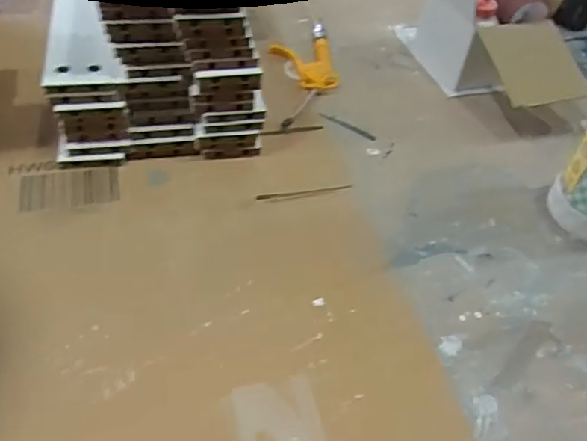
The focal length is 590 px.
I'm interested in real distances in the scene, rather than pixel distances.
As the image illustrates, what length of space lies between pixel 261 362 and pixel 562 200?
39.6 cm

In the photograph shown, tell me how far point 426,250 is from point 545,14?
0.417m

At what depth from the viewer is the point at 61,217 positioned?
24.16 inches

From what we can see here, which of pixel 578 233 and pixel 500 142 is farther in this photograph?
pixel 500 142

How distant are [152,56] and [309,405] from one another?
1.267ft

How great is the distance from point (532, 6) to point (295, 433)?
0.671 m

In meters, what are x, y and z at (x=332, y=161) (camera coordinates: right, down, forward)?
(0.048, -0.071, 0.717)

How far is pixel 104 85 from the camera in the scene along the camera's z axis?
0.630 metres

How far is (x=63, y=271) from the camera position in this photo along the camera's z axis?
56.1cm

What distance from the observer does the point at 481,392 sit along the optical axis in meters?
0.521

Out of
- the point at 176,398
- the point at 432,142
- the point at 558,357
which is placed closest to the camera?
the point at 176,398

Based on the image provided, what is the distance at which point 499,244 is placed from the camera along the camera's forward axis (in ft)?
2.142

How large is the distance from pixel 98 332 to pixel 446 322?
32.4cm

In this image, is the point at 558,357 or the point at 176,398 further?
the point at 558,357

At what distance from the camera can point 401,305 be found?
1.876 feet

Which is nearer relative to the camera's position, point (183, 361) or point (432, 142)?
point (183, 361)

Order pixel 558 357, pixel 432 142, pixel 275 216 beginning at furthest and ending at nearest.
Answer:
pixel 432 142 → pixel 275 216 → pixel 558 357

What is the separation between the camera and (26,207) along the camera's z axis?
615 millimetres

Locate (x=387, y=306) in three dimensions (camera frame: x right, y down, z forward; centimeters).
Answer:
(9.1, 8.3, 56.7)

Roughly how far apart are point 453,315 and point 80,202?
15.99 inches

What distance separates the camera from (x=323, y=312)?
55.6cm

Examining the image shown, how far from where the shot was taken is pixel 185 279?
0.572 m

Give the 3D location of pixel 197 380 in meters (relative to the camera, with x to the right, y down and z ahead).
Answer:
(-0.081, 0.135, 0.497)
